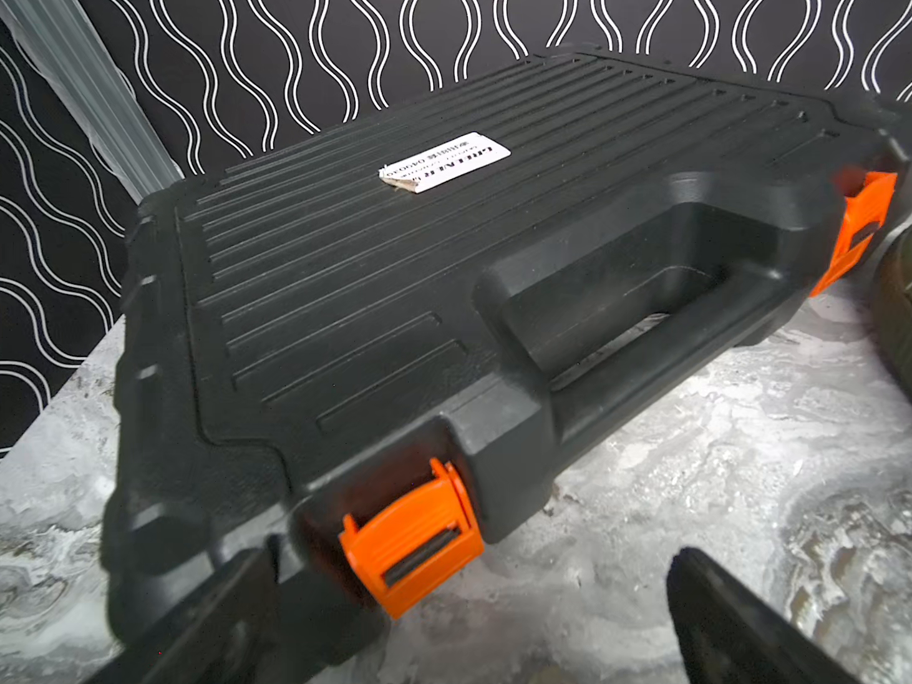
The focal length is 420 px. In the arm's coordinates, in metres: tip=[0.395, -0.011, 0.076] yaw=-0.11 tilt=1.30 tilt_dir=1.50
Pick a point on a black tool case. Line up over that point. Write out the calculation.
Black tool case: pixel (466, 276)
Going straight down, the gripper lands at: (497, 659)
Offset right in the picture ~ 0.000 m
Offset up in the picture ~ 0.090 m
Picture right, in the arm's axes = (cos(yaw), sin(yaw)) = (cos(-0.11), sin(-0.11)) = (0.994, -0.110)
Picture up, in the arm's axes = (-sin(yaw), cos(yaw)) = (0.110, 0.994)
Move = offset right * picture right + offset up * picture up = 0.000 * (0.994, -0.110) + 0.090 * (0.110, 0.994) = (0.010, 0.089) m
New position = tip + move = (0.395, -0.011) + (0.010, 0.089) = (0.405, 0.078) m
Distance to move = sqrt(0.010**2 + 0.089**2) = 0.090 m
Already lined up (within 0.02 m)? 0.090 >= 0.02, so no
